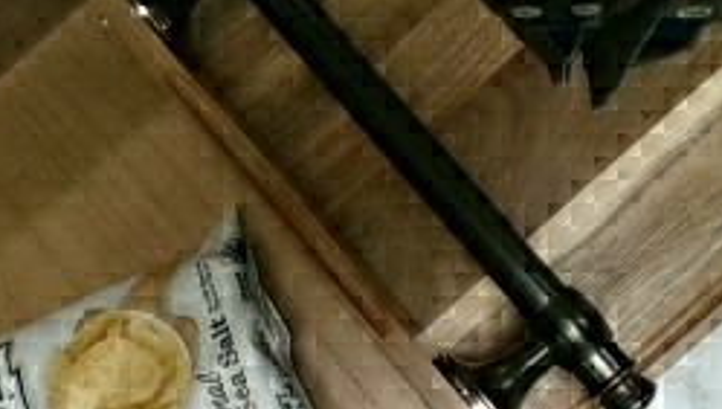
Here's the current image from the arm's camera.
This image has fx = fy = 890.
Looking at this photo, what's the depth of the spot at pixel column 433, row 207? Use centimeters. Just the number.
37.9

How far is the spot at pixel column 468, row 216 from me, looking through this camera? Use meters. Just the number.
0.372

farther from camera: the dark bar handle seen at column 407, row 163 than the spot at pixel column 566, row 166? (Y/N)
N.

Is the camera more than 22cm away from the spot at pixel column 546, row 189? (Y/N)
Y.

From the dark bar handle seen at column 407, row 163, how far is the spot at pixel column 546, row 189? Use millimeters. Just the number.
94

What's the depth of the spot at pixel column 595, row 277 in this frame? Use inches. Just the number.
16.9

